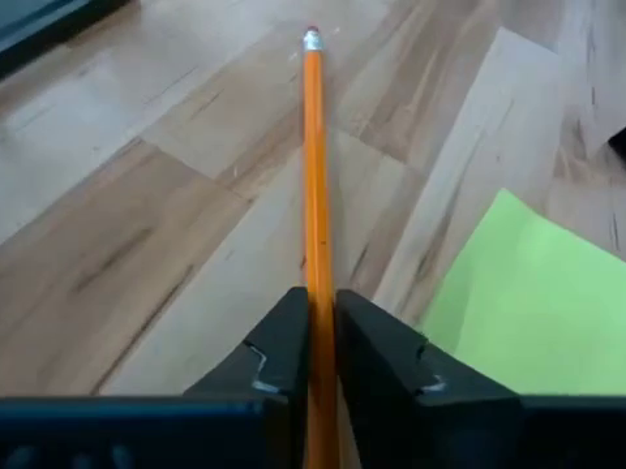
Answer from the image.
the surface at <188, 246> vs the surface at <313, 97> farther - The surface at <313, 97>
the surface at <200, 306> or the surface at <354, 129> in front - The surface at <200, 306>
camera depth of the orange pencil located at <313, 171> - 11.1 cm
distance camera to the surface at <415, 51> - 17.1 cm
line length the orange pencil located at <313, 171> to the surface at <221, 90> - 4.1 cm
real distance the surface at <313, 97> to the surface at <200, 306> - 7.2 cm
